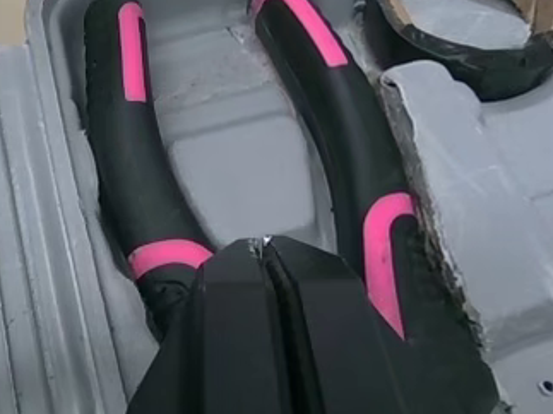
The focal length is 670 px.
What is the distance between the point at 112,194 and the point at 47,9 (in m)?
0.04

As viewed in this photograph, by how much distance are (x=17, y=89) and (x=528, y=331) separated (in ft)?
0.32

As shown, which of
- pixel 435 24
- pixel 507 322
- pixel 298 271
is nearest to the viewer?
pixel 298 271

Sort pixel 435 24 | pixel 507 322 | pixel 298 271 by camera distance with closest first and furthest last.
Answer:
pixel 298 271 → pixel 507 322 → pixel 435 24

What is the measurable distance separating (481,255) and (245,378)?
0.06 metres

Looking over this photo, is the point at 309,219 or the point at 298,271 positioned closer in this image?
the point at 298,271

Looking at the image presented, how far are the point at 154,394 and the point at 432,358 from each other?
0.161 ft

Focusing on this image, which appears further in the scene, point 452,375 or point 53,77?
point 53,77

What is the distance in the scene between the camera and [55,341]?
0.10 meters

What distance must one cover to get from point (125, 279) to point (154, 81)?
0.05 meters

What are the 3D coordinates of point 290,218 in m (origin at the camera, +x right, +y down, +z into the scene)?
(0.002, 0.002, 0.123)

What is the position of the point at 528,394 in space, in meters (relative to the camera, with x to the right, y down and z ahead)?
(0.038, 0.029, 0.107)

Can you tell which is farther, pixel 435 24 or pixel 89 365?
pixel 435 24

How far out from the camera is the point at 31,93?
0.12m

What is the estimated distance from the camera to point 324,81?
0.13 meters

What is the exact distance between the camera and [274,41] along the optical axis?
5.47 inches

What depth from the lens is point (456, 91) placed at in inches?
5.16

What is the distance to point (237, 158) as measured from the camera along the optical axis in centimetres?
12.9

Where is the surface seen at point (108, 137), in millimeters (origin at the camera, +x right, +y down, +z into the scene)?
(-30, -12, 117)

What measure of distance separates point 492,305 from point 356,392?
0.05 m

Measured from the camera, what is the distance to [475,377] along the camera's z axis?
0.10 m

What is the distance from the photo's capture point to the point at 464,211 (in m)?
0.12

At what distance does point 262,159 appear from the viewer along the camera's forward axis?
129 mm
